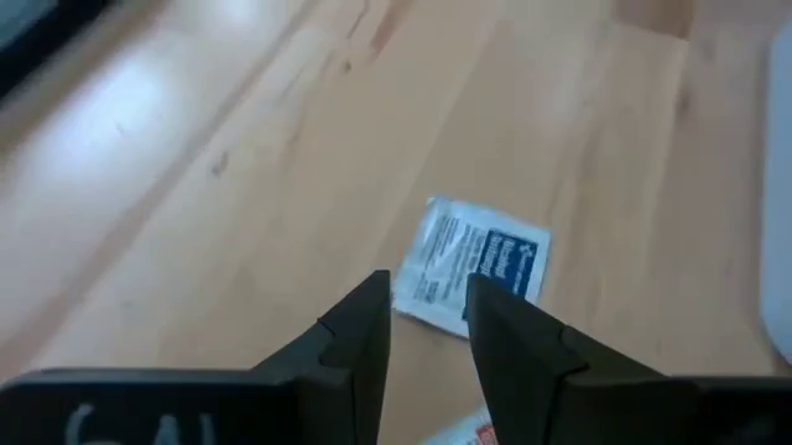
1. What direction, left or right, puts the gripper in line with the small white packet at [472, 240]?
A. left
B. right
B.
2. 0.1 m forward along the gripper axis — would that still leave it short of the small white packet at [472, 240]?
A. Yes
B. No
B.
